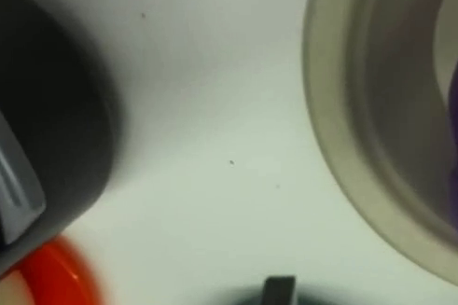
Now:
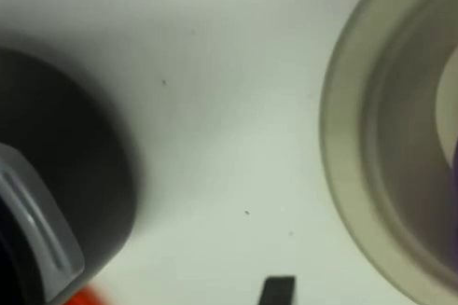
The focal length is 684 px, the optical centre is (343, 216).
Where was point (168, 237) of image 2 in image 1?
[149, 189]
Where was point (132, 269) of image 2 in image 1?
[113, 224]
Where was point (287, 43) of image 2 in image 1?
out of view
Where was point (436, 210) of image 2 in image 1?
[430, 156]
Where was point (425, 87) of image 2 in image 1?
[422, 18]
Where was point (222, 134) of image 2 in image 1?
[205, 75]
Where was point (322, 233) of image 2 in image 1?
[311, 186]
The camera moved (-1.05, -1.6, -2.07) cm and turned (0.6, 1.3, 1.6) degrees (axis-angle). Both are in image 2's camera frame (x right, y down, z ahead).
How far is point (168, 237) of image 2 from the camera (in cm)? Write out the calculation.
Match in image 1: (149, 189)
Lens distortion: small
Without the rotation = (149, 189) rotated by (-0.6, -1.3, -1.6) degrees = (132, 202)
Disparity in x = 132 − 168 = -36 px
Pixels from centre = 132 − 343 = -211 px
Depth = (focal length × move right − pixels from centre × move ahead) ÷ disparity = (684 × (-1.05) − (-211) × (-2.07)) ÷ (-36) = (-718.2 − 436.77) ÷ (-36) = -1154.97 ÷ (-36) = 32.1 cm
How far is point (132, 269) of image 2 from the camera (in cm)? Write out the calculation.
Match in image 1: (113, 224)
Lens distortion: small
Without the rotation = (113, 224) rotated by (-0.6, -1.3, -1.6) degrees = (96, 238)
Disparity in x = 96 − 132 = -36 px
Pixels from centre = 96 − 343 = -247 px
Depth = (focal length × move right − pixels from centre × move ahead) ÷ disparity = (684 × (-1.05) − (-247) × (-2.07)) ÷ (-36) = (-718.2 − 511.29) ÷ (-36) = -1229.49 ÷ (-36) = 34.2 cm
